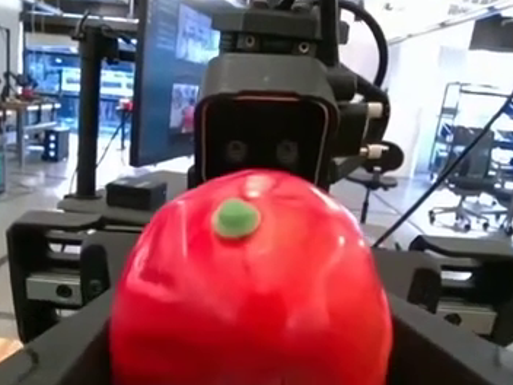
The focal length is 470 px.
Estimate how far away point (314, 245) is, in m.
0.08
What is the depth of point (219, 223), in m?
0.08
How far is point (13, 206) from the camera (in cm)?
457.7
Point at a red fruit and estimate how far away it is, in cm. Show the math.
Pixel: (249, 325)
Edges: (111, 325), (389, 325)
Apparent size = 389 - 111 = 278 px
Physical size ≈ 4.7 cm
Distance = focal length · physical size / apparent size = 470 · 4.7 / 278 = 7.9 cm
